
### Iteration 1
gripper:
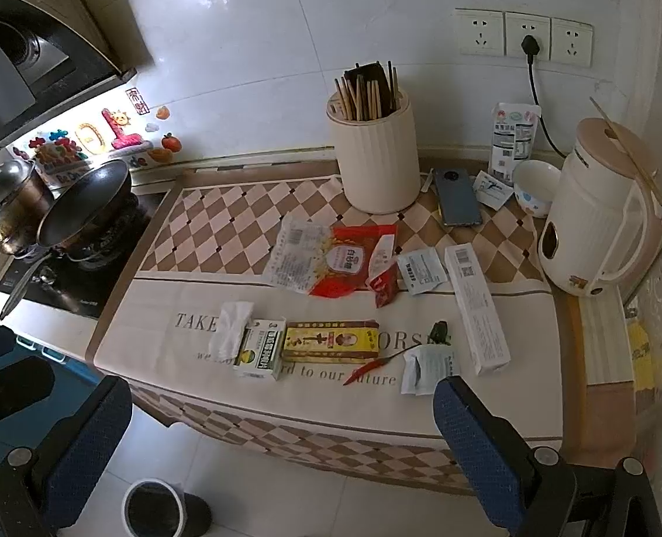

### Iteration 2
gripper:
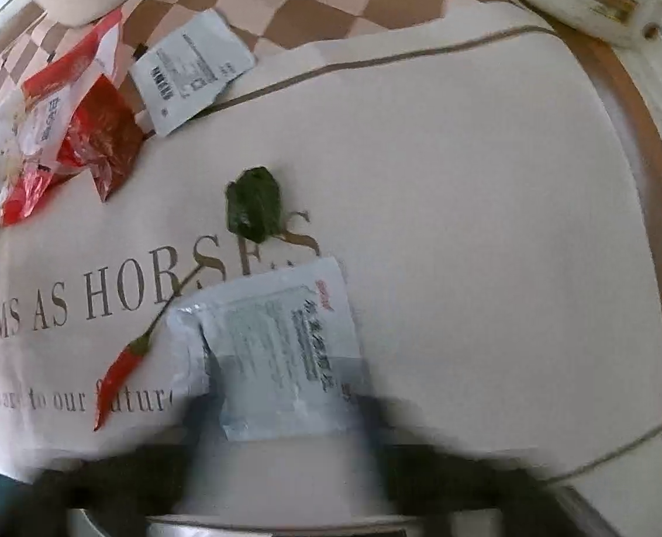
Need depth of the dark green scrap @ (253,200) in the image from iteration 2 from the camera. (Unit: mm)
167 mm
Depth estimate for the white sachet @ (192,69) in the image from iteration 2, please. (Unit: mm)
190 mm

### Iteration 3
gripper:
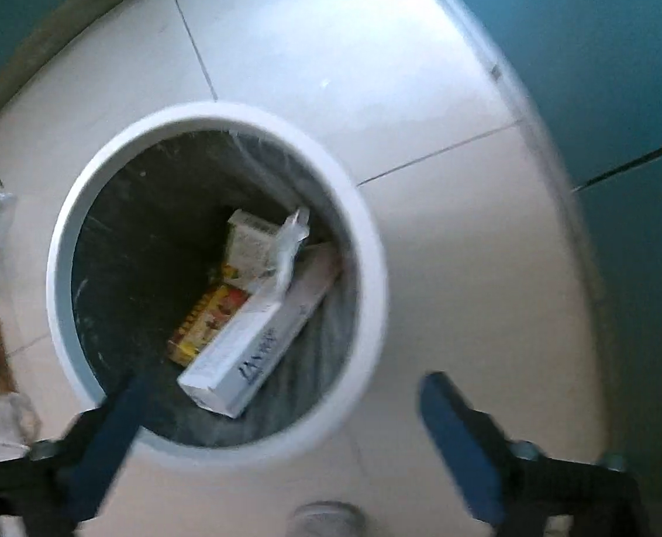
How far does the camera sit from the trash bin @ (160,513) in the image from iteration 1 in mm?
962 mm
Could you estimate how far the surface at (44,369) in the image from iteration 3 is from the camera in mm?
493 mm

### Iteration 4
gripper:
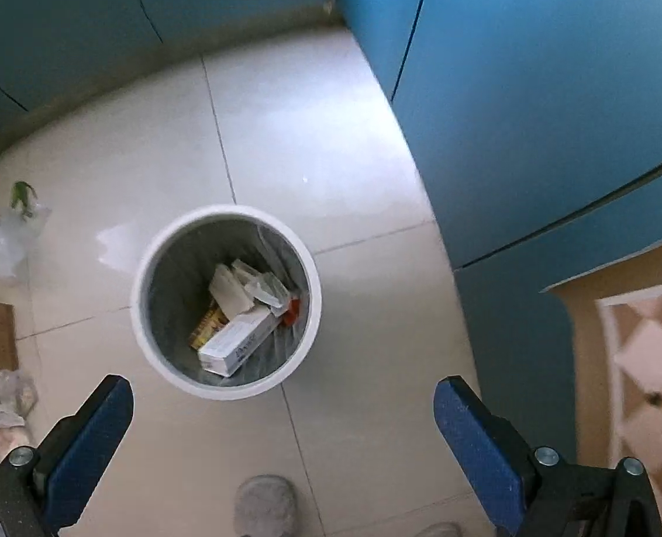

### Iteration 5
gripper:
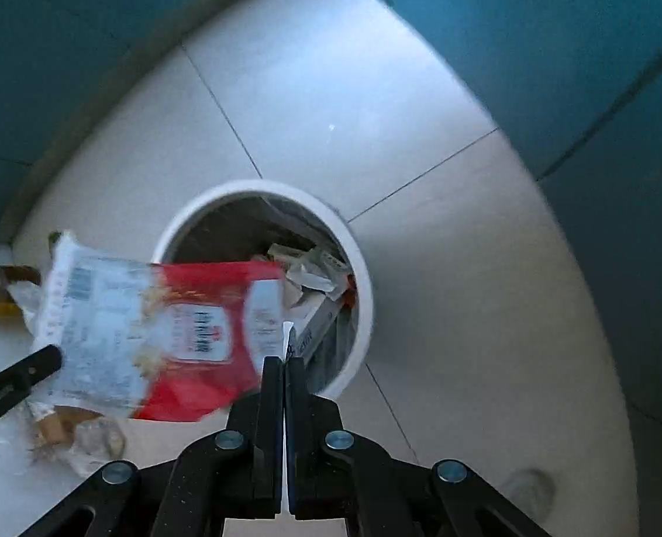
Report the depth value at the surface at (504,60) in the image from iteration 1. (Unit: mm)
520 mm
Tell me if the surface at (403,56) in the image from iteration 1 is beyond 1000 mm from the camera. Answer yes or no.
No
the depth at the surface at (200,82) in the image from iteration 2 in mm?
188 mm
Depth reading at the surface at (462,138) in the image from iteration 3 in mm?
411 mm
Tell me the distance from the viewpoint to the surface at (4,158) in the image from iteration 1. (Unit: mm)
902 mm
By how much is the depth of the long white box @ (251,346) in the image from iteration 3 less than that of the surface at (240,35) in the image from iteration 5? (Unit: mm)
357 mm
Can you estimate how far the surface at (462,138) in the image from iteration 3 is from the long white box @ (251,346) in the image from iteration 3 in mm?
355 mm
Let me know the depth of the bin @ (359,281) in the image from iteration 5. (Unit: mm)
269 mm
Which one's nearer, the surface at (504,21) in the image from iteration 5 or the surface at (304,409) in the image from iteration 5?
The surface at (304,409) in the image from iteration 5
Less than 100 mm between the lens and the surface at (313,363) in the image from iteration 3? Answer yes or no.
No
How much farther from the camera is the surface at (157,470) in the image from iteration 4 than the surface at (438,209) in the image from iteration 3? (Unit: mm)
203 mm
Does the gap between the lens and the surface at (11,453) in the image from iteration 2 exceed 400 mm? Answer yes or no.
No
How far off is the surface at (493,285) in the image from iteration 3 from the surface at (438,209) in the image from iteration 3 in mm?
115 mm
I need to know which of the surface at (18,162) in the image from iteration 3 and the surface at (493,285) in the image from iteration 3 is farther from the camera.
The surface at (18,162) in the image from iteration 3
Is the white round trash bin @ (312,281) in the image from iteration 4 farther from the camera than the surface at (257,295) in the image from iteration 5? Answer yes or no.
Yes
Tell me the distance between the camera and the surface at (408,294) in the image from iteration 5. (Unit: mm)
523 mm
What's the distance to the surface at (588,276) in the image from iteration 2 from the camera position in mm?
143 mm
